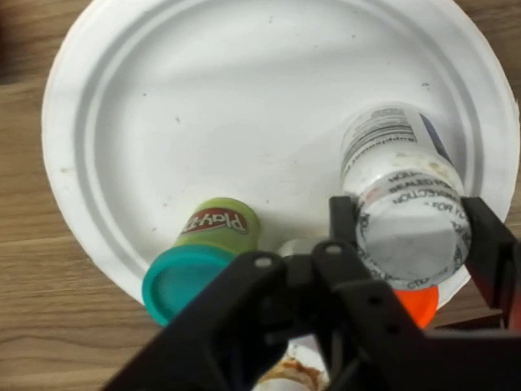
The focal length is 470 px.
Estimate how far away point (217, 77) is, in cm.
21.5
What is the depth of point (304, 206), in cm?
24.7
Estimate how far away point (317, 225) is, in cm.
25.3
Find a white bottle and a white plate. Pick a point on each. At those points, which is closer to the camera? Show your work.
White bottle: at (398, 174), depth ≈ 15.7 cm
White plate: at (267, 30), depth ≈ 20.2 cm
Comparison: 15.7 < 20.2
Closer: white bottle
